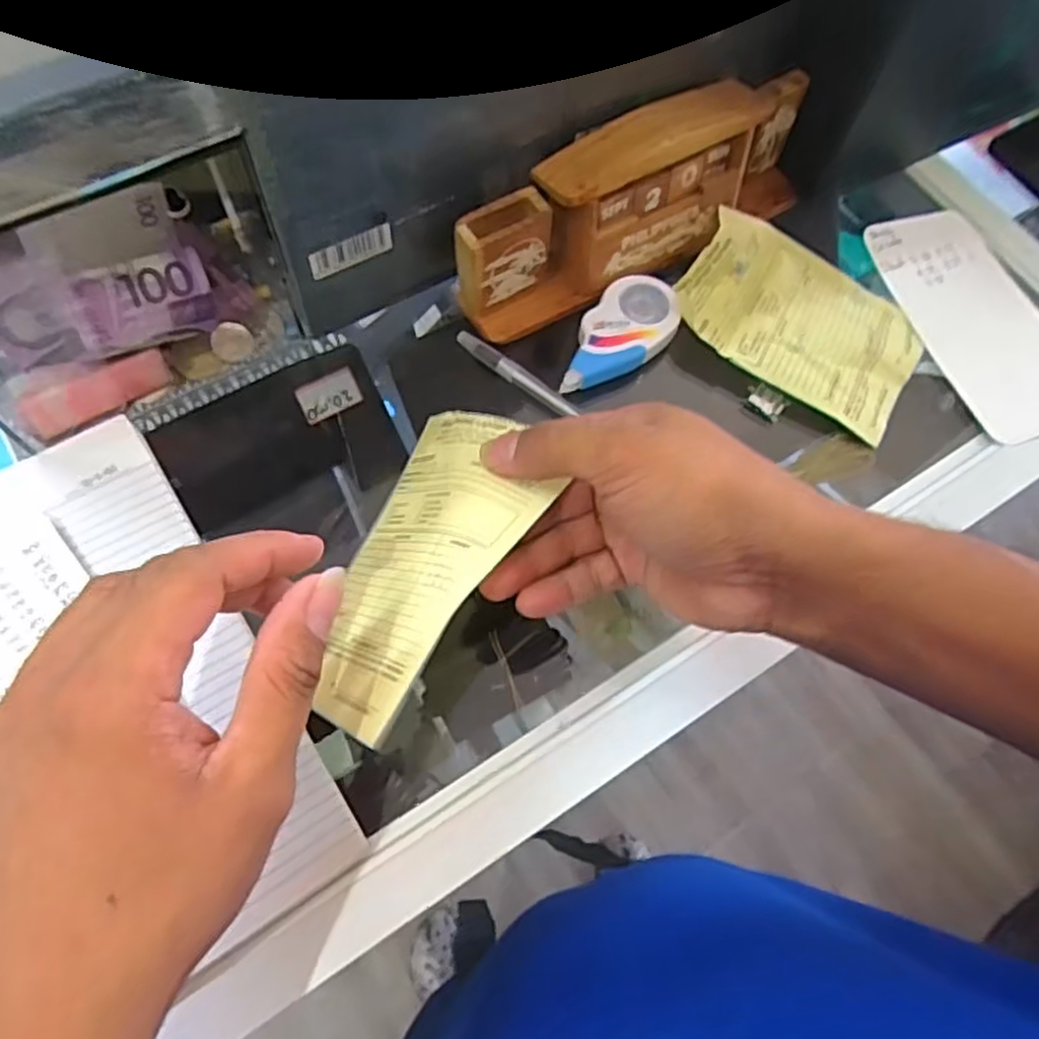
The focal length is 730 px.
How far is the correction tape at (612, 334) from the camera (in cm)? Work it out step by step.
Opposite edges: (661, 280), (563, 394)
Physical size ≈ 8.6 cm
Size in pixels = √((661 − 563)² + (394 − 280)²) = 150 px
Distance from the camera = focal length × physical size ÷ size in pixels = 730 × 8.6 ÷ 150 = 41.9 cm
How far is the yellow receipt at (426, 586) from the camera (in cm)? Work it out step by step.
Opposite edges: (523, 426), (316, 715)
Physical size ≈ 15.1 cm
Size in pixels = √((523 − 316)² + (715 − 426)²) = 355 px
Distance from the camera = focal length × physical size ÷ size in pixels = 730 × 15.1 ÷ 355 = 31.1 cm
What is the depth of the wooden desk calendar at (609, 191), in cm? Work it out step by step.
Opposite edges: (455, 258), (807, 89)
Physical size ≈ 22.3 cm
Size in pixels = √((807 − 455)² + (258 − 89)²) = 390 px
Distance from the camera = focal length × physical size ÷ size in pixels = 730 × 22.3 ÷ 390 = 41.7 cm
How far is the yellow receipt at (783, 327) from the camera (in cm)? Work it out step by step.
Opposite edges: (694, 261), (904, 385)
Physical size ≈ 14.2 cm
Size in pixels = √((904 − 694)² + (385 − 261)²) = 244 px
Distance from the camera = focal length × physical size ÷ size in pixels = 730 × 14.2 ÷ 244 = 42.5 cm
